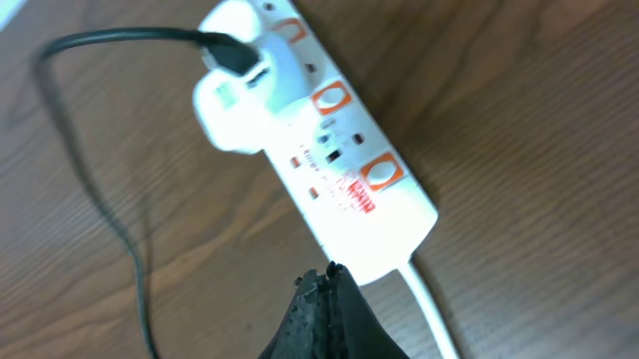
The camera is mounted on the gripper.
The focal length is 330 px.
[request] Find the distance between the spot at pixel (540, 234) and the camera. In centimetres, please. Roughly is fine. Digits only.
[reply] 18
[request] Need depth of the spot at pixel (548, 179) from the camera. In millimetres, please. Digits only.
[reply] 178
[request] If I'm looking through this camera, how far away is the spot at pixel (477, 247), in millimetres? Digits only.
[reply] 187
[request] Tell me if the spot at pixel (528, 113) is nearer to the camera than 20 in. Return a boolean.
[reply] True
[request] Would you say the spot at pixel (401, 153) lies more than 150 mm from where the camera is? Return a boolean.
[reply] True
